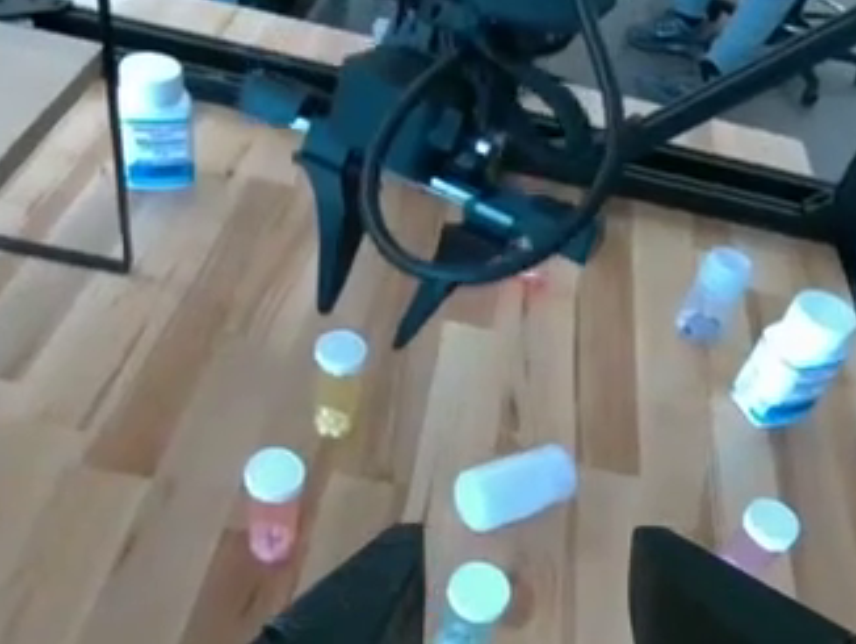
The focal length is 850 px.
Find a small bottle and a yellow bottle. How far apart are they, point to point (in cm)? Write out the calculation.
Small bottle: pixel (153, 98), depth ≈ 55.3 cm
Yellow bottle: pixel (340, 348), depth ≈ 44.0 cm
Difference in the image plane ≈ 22.2 cm
Depth difference = 55.3 - 44.0 = 11.3 cm
Straight-line distance = sqrt(difference in the image plane^2 + depth difference^2) = sqrt(22.2^2 + 11.3^2) = 24.9 cm
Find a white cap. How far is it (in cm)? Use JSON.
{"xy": [277, 474], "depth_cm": 38.2}
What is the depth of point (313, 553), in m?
0.427
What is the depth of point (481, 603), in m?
0.358
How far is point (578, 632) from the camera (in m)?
0.425
